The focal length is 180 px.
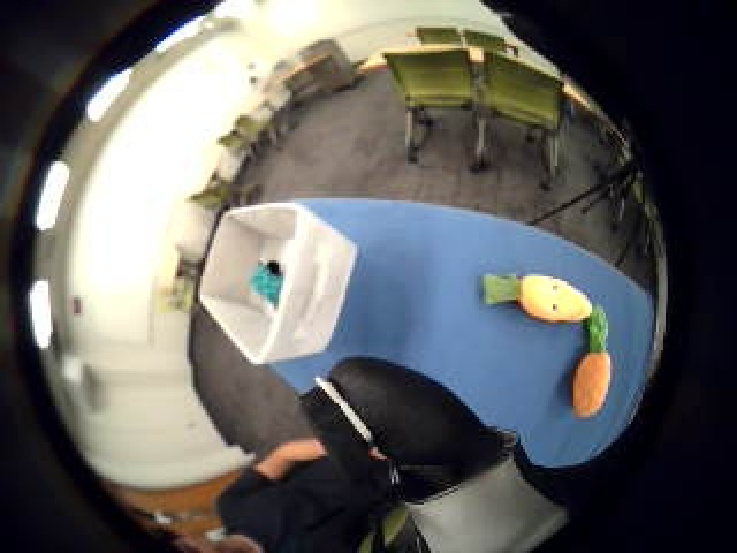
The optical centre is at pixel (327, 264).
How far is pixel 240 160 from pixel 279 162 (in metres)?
1.171

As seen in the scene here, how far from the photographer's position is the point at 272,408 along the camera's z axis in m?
1.285

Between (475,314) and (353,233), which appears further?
(353,233)

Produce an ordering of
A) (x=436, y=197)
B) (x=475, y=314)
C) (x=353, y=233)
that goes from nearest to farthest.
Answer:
(x=475, y=314), (x=353, y=233), (x=436, y=197)

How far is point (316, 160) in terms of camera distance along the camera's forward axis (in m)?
1.676

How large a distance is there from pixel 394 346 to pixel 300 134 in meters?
2.591

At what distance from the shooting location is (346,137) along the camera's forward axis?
5.051 feet

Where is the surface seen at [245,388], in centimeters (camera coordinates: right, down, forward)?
(-87.1, 131.0, 153.4)

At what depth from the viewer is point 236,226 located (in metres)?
0.459

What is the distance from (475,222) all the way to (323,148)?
186.1cm

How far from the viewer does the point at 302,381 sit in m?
0.358

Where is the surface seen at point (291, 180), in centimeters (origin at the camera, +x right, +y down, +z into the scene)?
(-39.6, -92.0, 181.8)

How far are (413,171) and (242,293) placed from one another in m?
1.278

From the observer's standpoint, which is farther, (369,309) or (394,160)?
(394,160)

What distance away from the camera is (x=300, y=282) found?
0.238 metres

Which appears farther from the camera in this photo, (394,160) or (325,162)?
(325,162)

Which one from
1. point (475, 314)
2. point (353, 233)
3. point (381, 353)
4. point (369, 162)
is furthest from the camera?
point (369, 162)

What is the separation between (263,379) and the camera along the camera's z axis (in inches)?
55.73

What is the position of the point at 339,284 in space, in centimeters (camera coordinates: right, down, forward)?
(2.3, 3.7, 33.4)

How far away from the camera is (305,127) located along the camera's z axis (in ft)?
6.610

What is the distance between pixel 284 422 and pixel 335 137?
2803mm

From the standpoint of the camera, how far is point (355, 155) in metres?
1.409

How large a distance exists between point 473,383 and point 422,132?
1629mm
